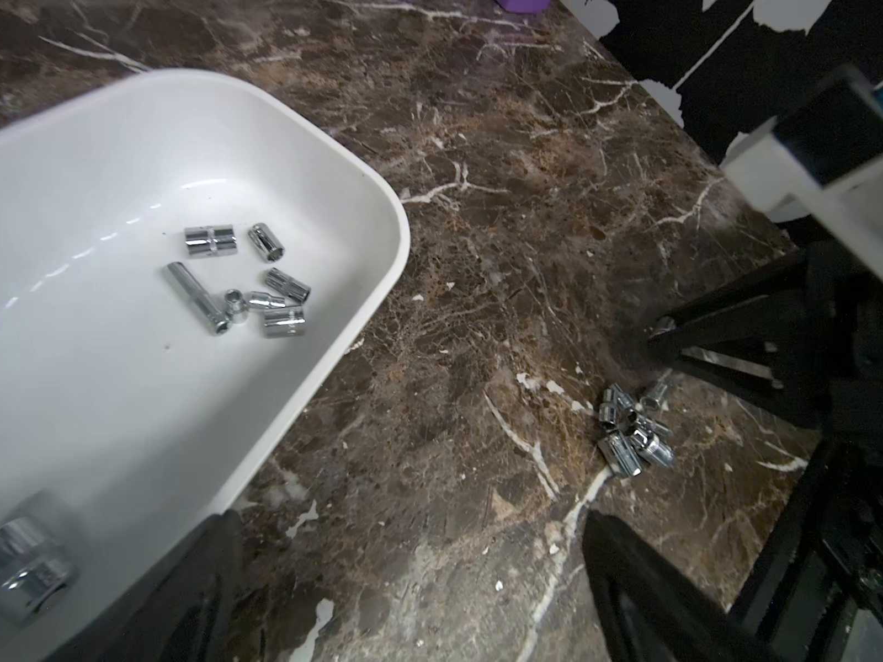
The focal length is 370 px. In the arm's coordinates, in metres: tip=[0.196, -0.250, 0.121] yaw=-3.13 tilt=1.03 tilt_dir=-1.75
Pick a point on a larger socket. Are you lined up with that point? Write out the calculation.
Larger socket: at (20, 564)
Going straight down, the gripper lands at: (353, 541)
Error right in the picture ~ -0.122 m
Error up in the picture ~ -0.008 m
Picture right, in the arm's axes = (cos(yaw), sin(yaw)) = (cos(-3.13), sin(-3.13)) = (-1.000, -0.012)
Picture up, in the arm's axes = (-sin(yaw), cos(yaw)) = (0.012, -1.000)
Move = error right * picture right + error up * picture up = -0.122 * (-1.000, -0.012) + (-0.008) * (0.012, -1.000) = (0.122, 0.009) m
Target = tip + move = (0.196, -0.250) + (0.122, 0.009) = (0.318, -0.241) m
Distance to move = sqrt(0.122**2 + 0.009**2) = 0.122 m
Lined up (within 0.02 m)? 0.122 >= 0.02, so no
